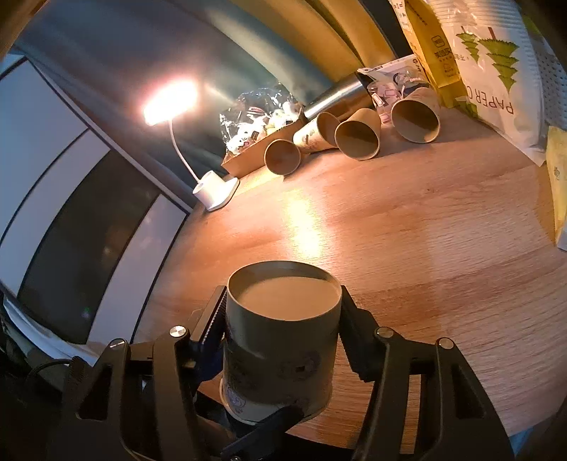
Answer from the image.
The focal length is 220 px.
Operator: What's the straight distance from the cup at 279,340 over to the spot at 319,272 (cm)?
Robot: It's about 4.5 cm.
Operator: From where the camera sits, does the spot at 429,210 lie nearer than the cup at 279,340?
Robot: no
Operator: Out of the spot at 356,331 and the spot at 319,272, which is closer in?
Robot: It's the spot at 356,331.
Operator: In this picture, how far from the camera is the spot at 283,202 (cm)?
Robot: 38.3 cm, roughly.
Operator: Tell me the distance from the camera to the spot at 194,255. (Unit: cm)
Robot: 49.2 cm or so.
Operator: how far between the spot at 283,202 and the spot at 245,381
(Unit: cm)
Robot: That's roughly 32.5 cm.
